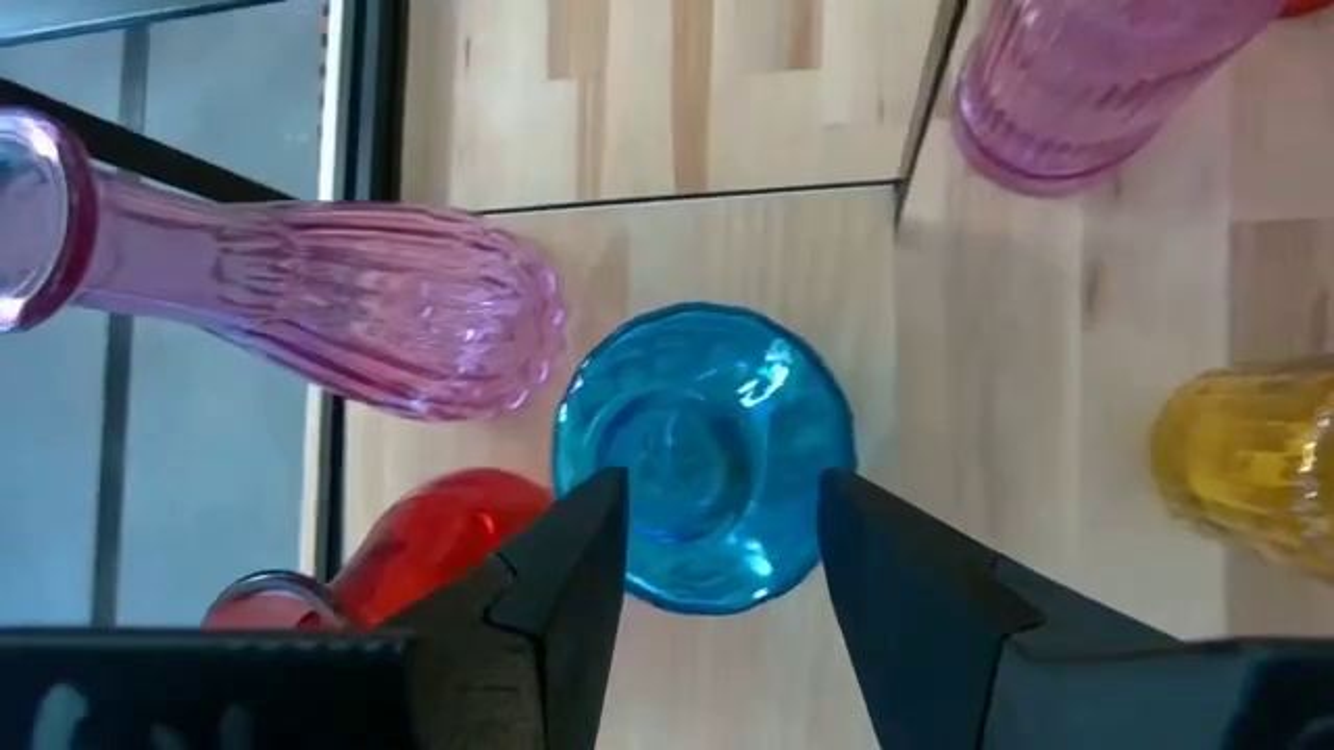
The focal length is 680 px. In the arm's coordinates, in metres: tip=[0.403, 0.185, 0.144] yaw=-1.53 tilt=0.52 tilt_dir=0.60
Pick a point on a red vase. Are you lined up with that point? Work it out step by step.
Red vase: pixel (428, 540)
Where the gripper would land: (754, 489)
Gap right in the image ≈ -0.092 m
Gap up in the image ≈ -0.017 m
Image right, in the arm's axes = (cos(yaw), sin(yaw)) = (cos(-1.53), sin(-1.53)) = (0.041, -0.999)
Image up, in the arm's axes = (-sin(yaw), cos(yaw)) = (0.999, 0.041)
Move = gap right * image right + gap up * image up = -0.092 * (0.041, -0.999) + (-0.017) * (0.999, 0.041) = (-0.021, 0.091) m
Goal = tip + move = (0.403, 0.185) + (-0.021, 0.091) = (0.382, 0.276) m
Distance to move = sqrt((-0.021)^2 + 0.091^2) = 0.093 m
Lined up (within 0.02 m)? 0.093 >= 0.02, so no
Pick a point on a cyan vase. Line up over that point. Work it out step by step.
Cyan vase: pixel (707, 457)
Where the gripper would land: (754, 489)
Gap right in the image ≈ -0.009 m
Gap up in the image ≈ 0.006 m
Image right, in the arm's axes = (cos(yaw), sin(yaw)) = (cos(-1.53), sin(-1.53)) = (0.041, -0.999)
Image up, in the arm's axes = (-sin(yaw), cos(yaw)) = (0.999, 0.041)
Move = gap right * image right + gap up * image up = -0.009 * (0.041, -0.999) + 0.006 * (0.999, 0.041) = (0.006, 0.009) m
Goal = tip + move = (0.403, 0.185) + (0.006, 0.009) = (0.409, 0.194) m
Distance to move = sqrt(0.006^2 + 0.009^2) = 0.011 m
Lined up before moving (within 0.02 m)? 0.011 < 0.02, so yes
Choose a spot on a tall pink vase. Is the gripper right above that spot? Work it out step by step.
Tall pink vase: pixel (399, 313)
Where the gripper would land: (754, 489)
Gap right in the image ≈ -0.091 m
Gap up in the image ≈ 0.041 m
Image right, in the arm's axes = (cos(yaw), sin(yaw)) = (cos(-1.53), sin(-1.53)) = (0.041, -0.999)
Image up, in the arm's axes = (-sin(yaw), cos(yaw)) = (0.999, 0.041)
Move = gap right * image right + gap up * image up = -0.091 * (0.041, -0.999) + 0.041 * (0.999, 0.041) = (0.037, 0.093) m
Goal = tip + move = (0.403, 0.185) + (0.037, 0.093) = (0.440, 0.278) m
Distance to move = sqrt(0.037^2 + 0.093^2) = 0.100 m
Lined up (within 0.02 m)? 0.100 >= 0.02, so no
